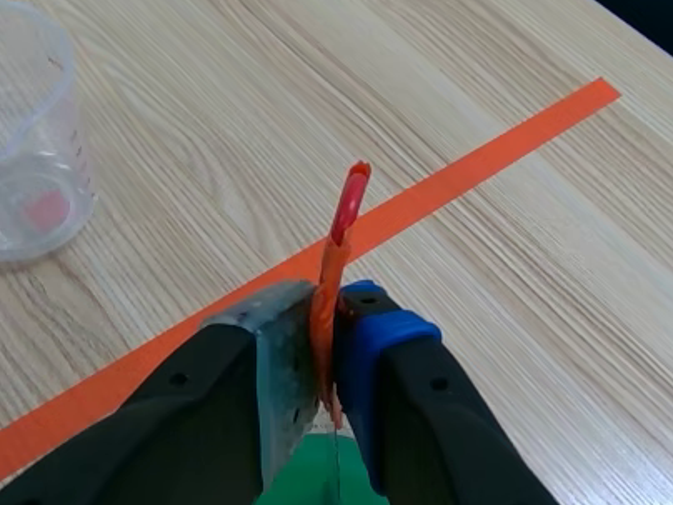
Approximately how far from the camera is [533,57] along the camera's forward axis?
1.410 ft

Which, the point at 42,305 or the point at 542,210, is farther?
the point at 542,210

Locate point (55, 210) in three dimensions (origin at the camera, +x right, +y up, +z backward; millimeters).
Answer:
(-122, 18, -295)

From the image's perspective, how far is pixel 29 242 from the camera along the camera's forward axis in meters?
0.30

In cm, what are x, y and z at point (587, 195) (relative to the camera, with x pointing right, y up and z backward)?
(14.3, 3.3, -36.5)

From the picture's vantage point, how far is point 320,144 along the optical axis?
37.6 centimetres

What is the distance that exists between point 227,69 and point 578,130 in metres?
0.22

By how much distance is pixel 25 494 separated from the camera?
6.7 centimetres

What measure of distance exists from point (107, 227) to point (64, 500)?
0.29m

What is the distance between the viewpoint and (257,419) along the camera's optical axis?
104 millimetres

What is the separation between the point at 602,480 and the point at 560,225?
0.14 metres

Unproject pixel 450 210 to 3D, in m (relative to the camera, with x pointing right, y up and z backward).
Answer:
(0.062, 0.023, -0.354)

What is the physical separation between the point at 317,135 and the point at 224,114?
2.16 inches

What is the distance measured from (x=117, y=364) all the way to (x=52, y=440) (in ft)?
0.13

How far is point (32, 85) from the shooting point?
333mm

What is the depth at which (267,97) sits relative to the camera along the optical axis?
393 millimetres

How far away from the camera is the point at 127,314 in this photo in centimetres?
30.9

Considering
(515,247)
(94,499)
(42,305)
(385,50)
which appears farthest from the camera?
(385,50)

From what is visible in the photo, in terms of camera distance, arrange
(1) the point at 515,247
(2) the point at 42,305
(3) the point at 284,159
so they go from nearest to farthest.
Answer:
(2) the point at 42,305 < (1) the point at 515,247 < (3) the point at 284,159

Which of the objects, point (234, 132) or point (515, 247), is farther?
point (234, 132)

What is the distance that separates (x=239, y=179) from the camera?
358 millimetres

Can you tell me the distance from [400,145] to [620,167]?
132mm

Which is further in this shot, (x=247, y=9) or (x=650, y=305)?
(x=247, y=9)
